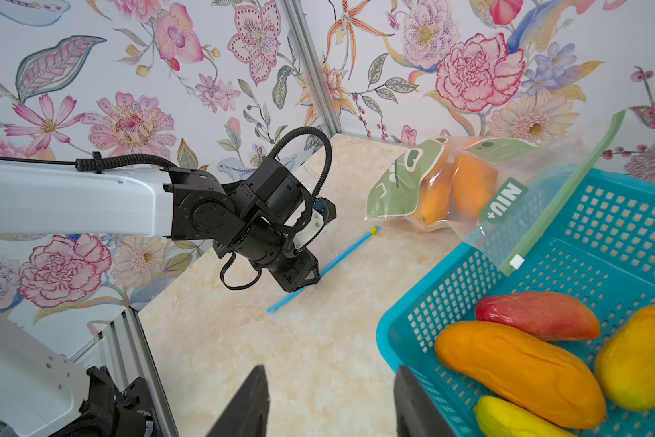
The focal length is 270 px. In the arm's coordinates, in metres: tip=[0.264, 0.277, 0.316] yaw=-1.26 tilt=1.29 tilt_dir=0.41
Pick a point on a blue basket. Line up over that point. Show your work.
Blue basket: pixel (631, 250)
Where the gripper would land: below the picture
Error right in the picture ≈ 0.301 m
Error up in the picture ≈ 0.197 m
Picture right, in the arm's axes = (cos(yaw), sin(yaw)) = (cos(-1.26), sin(-1.26)) = (0.306, -0.952)
Picture up, in the arm's axes = (-sin(yaw), cos(yaw)) = (0.952, 0.306)
Move = error right × picture right + error up × picture up = 0.301 × (0.306, -0.952) + 0.197 × (0.952, 0.306) = (0.280, -0.226) m
Target = tip + move = (0.264, 0.277) + (0.280, -0.226) = (0.544, 0.051) m
Length of the move = √(0.280² + (-0.226)²) = 0.360 m
Already lined up (within 0.02 m)? 0.360 ≥ 0.02, so no
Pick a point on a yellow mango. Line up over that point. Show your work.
Yellow mango: pixel (644, 358)
Where the gripper would land: below the picture
Error right in the picture ≈ 0.228 m
Error up in the picture ≈ 0.077 m
Picture right, in the arm's axes = (cos(yaw), sin(yaw)) = (cos(-1.26), sin(-1.26)) = (0.306, -0.952)
Picture up, in the arm's axes = (-sin(yaw), cos(yaw)) = (0.952, 0.306)
Move = error right × picture right + error up × picture up = 0.228 × (0.306, -0.952) + 0.077 × (0.952, 0.306) = (0.143, -0.193) m
Target = tip + move = (0.264, 0.277) + (0.143, -0.193) = (0.407, 0.084) m
Length of the move = √(0.143² + (-0.193)²) = 0.240 m
Already lined up (within 0.02 m)? 0.240 ≥ 0.02, so no
